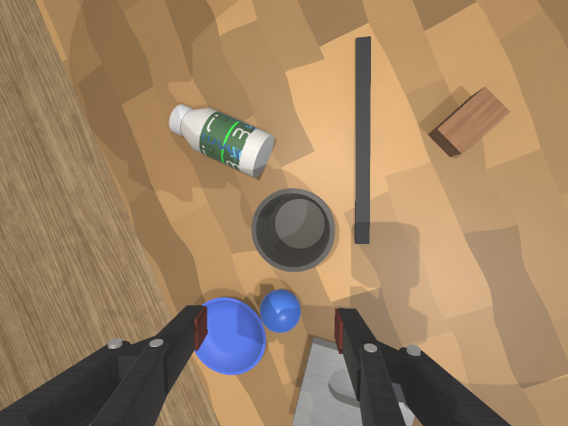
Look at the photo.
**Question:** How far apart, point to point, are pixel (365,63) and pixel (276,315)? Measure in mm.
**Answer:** 261

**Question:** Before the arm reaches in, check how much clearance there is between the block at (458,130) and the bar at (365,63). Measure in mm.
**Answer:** 55

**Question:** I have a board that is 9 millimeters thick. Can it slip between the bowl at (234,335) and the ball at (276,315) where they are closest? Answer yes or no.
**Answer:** no

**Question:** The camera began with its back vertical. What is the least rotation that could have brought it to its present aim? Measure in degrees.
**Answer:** 79

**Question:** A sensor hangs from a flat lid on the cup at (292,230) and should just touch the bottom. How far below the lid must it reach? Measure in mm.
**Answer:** 54

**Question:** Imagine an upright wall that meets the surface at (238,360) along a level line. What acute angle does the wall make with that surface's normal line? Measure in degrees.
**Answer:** 38

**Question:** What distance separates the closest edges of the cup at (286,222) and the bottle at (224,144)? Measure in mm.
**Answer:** 29

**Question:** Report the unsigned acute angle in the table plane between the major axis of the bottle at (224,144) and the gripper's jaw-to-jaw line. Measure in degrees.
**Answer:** 24

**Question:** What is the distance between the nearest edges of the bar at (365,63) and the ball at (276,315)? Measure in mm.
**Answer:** 83

